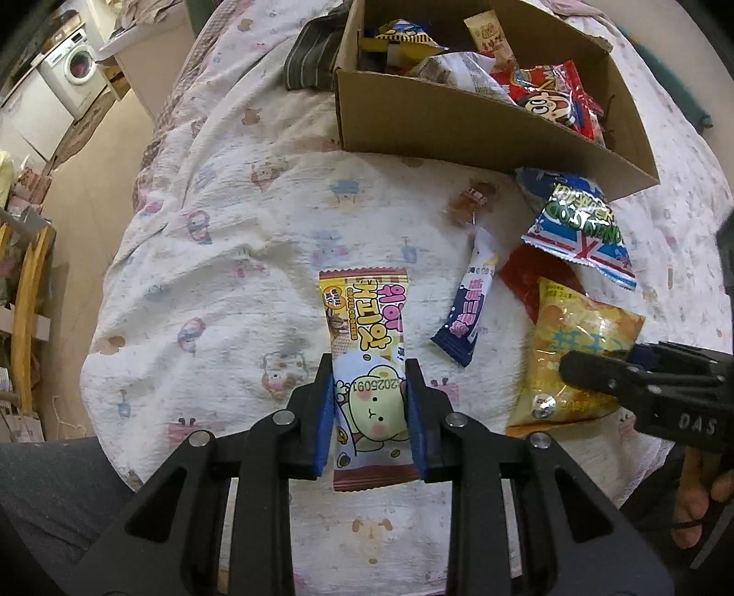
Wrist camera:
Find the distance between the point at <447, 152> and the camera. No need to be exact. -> 19 centimetres
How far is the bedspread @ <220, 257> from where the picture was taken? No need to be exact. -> 17 centimetres
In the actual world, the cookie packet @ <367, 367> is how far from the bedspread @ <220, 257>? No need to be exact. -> 13 centimetres
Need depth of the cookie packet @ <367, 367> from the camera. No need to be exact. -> 10 centimetres
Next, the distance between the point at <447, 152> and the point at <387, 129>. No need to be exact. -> 5 centimetres
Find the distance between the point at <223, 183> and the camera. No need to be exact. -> 18 centimetres
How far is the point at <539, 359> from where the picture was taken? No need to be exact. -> 15 centimetres
